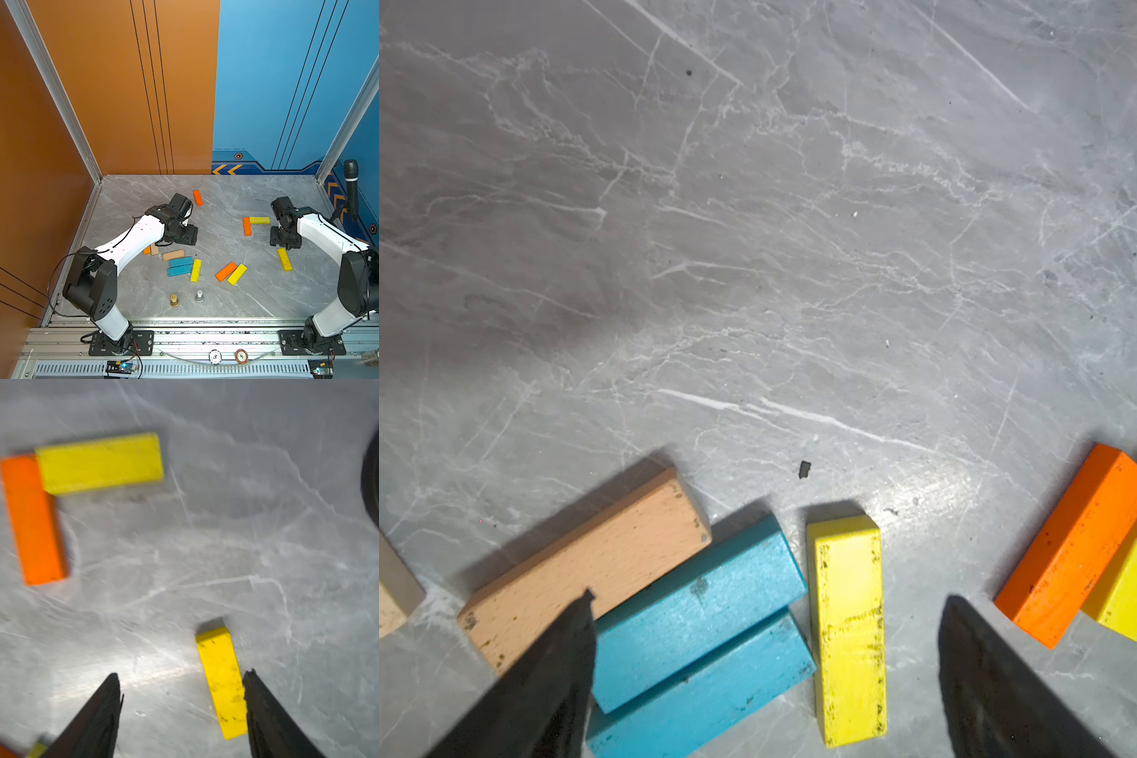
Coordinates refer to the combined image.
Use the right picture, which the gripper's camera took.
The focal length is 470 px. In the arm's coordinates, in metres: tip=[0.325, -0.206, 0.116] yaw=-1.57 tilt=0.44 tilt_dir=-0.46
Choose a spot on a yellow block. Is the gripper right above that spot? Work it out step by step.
Yellow block: at (847, 628)
Spot straight below the gripper: (721, 468)
Offset right in the picture ≈ 0.051 m
Offset up in the picture ≈ -0.065 m
Picture right, in the arm's axes = (cos(yaw), sin(yaw)) = (cos(-1.57), sin(-1.57)) = (0.001, -1.000)
Picture up, in the arm's axes = (-sin(yaw), cos(yaw)) = (1.000, 0.001)
Move = offset right * picture right + offset up * picture up = 0.051 * (0.001, -1.000) + (-0.065) * (1.000, 0.001) = (-0.065, -0.051) m
Target = tip + move = (0.325, -0.206) + (-0.065, -0.051) = (0.260, -0.257) m
Length of the move = sqrt((-0.065)^2 + (-0.051)^2) = 0.083 m
Lined up (within 0.02 m)? 0.083 >= 0.02, so no
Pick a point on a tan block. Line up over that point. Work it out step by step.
Tan block: at (588, 562)
Spot straight below the gripper: (721, 468)
Offset right in the picture ≈ -0.051 m
Offset up in the picture ≈ -0.026 m
Picture right, in the arm's axes = (cos(yaw), sin(yaw)) = (cos(-1.57), sin(-1.57)) = (0.001, -1.000)
Picture up, in the arm's axes = (-sin(yaw), cos(yaw)) = (1.000, 0.001)
Move = offset right * picture right + offset up * picture up = -0.051 * (0.001, -1.000) + (-0.026) * (1.000, 0.001) = (-0.026, 0.051) m
Target = tip + move = (0.325, -0.206) + (-0.026, 0.051) = (0.299, -0.155) m
Length of the move = sqrt((-0.026)^2 + 0.051^2) = 0.057 m
Lined up before moving (within 0.02 m)? 0.057 >= 0.02, so no
